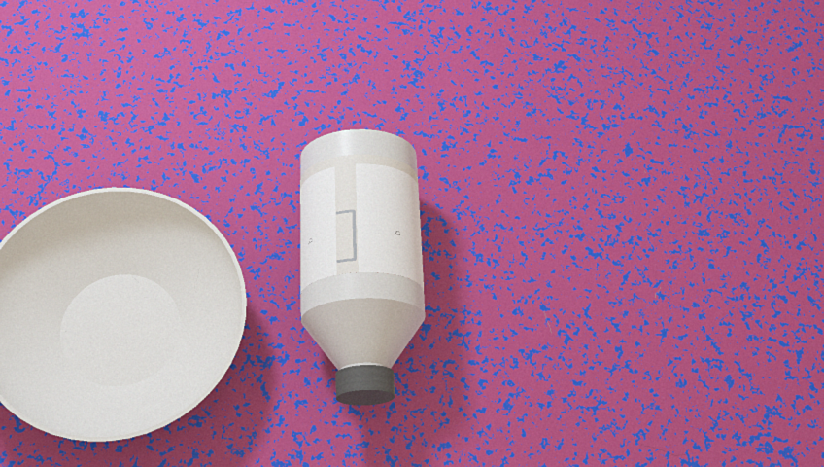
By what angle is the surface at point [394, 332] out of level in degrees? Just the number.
51

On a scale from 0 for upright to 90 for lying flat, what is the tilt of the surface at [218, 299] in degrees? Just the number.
49

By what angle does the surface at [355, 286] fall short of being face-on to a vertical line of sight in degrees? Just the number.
11

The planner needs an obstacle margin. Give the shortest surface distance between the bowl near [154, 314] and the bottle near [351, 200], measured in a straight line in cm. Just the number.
3

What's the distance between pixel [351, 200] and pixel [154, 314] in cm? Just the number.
13

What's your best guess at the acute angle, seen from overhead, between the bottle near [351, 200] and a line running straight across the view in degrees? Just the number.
87

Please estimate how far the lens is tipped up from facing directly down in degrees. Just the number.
25

